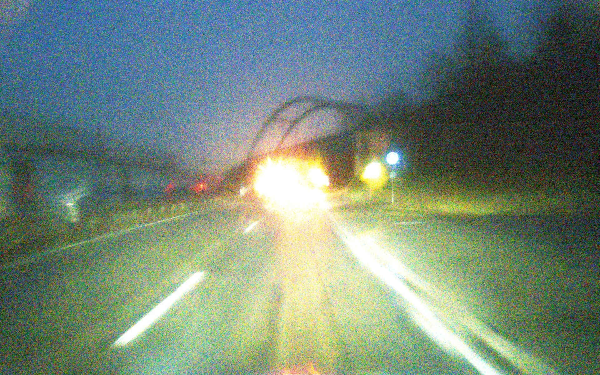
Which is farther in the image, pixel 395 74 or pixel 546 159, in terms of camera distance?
pixel 395 74

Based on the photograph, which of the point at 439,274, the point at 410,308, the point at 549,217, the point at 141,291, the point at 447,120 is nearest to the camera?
the point at 410,308

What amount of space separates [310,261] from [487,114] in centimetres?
2297

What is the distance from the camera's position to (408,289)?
782 centimetres

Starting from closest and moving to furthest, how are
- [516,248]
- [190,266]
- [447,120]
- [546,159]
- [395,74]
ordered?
[190,266]
[516,248]
[546,159]
[395,74]
[447,120]

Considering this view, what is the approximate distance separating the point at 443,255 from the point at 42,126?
47866 millimetres

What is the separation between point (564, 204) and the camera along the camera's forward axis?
17470 millimetres

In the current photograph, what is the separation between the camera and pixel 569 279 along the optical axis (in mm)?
7507

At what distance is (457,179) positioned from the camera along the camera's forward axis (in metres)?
27.3

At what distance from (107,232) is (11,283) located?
24.3 feet

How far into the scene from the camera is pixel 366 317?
6.28 metres

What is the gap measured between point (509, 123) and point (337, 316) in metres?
22.4

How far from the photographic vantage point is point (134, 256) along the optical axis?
36.9ft

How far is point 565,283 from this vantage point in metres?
7.55

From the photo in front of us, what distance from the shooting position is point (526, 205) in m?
18.7

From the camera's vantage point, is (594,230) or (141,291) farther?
(594,230)

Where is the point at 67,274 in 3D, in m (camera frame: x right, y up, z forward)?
(-4.31, -1.56, 9.18)

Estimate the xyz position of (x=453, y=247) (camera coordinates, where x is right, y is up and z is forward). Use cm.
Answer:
(346, -139, 1174)

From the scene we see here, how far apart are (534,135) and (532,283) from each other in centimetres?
1816

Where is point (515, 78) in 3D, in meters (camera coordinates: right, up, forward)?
(11.40, 5.48, 27.33)

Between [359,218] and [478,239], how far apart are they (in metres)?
23.9

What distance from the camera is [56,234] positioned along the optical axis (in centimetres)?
1404

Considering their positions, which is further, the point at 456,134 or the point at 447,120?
the point at 447,120
